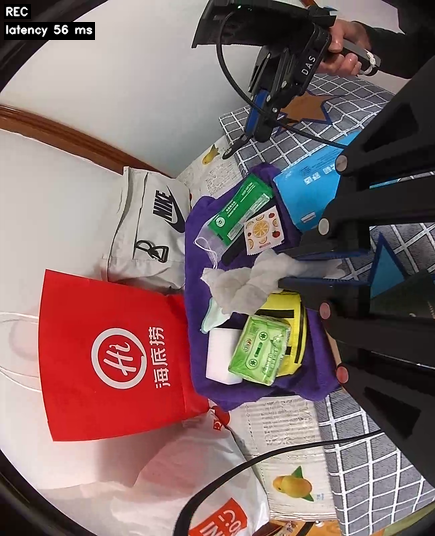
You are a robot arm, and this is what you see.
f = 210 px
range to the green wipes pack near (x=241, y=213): 34 centimetres
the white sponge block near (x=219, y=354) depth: 28 centimetres
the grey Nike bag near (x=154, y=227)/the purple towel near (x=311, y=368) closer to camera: the purple towel
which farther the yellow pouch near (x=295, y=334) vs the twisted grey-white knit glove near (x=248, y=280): the yellow pouch
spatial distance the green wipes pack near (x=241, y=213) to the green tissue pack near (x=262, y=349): 22 centimetres
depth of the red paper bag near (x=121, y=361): 23 centimetres
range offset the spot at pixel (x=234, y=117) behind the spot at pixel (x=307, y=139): 14 centimetres
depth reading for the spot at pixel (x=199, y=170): 52 centimetres
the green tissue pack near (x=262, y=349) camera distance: 21 centimetres
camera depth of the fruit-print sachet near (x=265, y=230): 31 centimetres
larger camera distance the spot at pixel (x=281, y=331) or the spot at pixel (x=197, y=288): the spot at pixel (x=197, y=288)
